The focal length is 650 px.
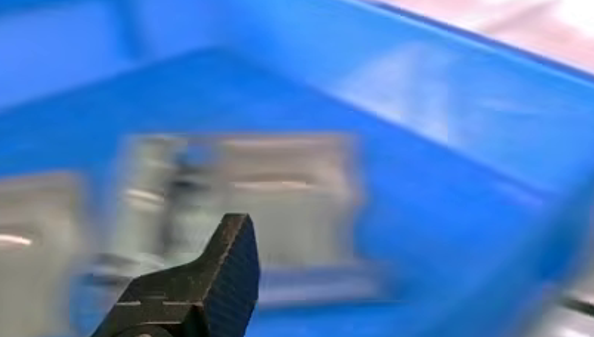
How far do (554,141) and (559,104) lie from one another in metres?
0.020

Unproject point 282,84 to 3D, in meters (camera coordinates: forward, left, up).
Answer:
(0.465, 0.008, 0.059)

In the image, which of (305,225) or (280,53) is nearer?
(305,225)

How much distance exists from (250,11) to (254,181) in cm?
17.7

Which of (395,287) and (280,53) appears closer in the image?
(395,287)

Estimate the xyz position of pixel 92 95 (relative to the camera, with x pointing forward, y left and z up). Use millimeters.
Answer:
(463, 133, 49)

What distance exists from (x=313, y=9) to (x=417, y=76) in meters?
0.091

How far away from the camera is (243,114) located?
1.419ft

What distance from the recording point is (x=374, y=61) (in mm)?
410

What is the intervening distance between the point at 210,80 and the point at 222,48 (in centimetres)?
5.2

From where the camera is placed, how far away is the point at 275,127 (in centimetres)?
41.6

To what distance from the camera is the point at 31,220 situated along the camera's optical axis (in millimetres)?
334

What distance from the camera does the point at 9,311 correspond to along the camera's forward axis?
0.288 m

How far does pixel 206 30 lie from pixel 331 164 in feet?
0.668

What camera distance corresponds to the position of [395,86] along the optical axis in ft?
1.324

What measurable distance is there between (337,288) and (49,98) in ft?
0.886

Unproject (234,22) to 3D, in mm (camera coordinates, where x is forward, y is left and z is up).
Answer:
(499, 44, 108)

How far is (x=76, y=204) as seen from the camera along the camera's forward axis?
13.55 inches

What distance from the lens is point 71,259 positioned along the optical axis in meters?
0.312

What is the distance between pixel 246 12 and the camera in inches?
19.13

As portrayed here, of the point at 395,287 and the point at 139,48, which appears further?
the point at 139,48
